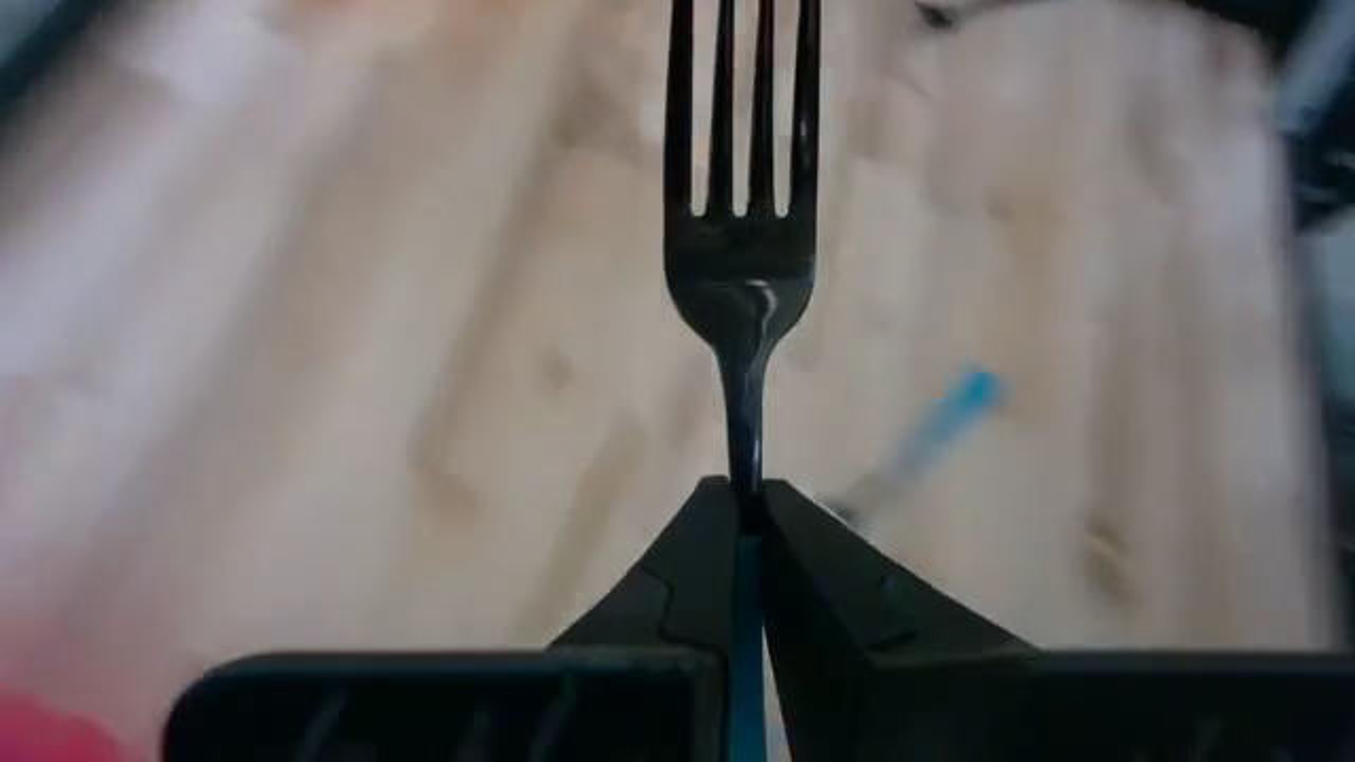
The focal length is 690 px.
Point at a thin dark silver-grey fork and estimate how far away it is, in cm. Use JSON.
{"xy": [735, 255], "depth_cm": 10.7}
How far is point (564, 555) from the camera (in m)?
0.305
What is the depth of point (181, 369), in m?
0.300
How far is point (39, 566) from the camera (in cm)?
26.4
